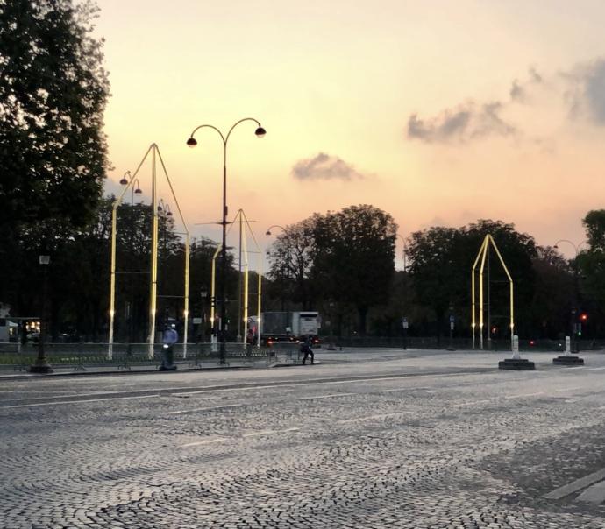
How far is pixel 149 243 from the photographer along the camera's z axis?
68375 millimetres

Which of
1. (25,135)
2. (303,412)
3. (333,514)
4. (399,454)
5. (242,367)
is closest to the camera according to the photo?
(333,514)

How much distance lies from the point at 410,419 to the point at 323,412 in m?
1.62

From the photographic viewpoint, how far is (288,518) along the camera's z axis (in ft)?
21.1

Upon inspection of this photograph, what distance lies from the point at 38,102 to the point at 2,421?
20314 mm

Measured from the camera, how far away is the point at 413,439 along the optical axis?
446 inches

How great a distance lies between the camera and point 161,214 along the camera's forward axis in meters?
70.4

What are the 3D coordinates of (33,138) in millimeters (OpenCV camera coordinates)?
(-9827, -4601, 30094)

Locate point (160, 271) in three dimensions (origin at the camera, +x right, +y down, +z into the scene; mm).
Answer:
(-12173, 641, 70750)

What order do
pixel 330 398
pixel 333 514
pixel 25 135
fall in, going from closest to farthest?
pixel 333 514, pixel 330 398, pixel 25 135

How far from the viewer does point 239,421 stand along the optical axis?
1299cm

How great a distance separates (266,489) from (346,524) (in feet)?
4.93

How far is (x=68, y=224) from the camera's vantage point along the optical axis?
33.2 metres

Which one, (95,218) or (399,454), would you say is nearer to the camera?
(399,454)

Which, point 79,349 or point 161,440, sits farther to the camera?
point 79,349

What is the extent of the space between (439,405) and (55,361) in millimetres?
19832

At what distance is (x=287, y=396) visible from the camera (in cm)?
1809

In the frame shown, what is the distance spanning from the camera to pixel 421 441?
11102 millimetres

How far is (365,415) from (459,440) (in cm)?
306

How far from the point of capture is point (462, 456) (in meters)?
9.88

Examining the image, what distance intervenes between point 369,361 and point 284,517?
41518 mm

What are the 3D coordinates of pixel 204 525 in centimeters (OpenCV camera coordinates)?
(-73, 195, 616)

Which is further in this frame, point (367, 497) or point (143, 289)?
point (143, 289)
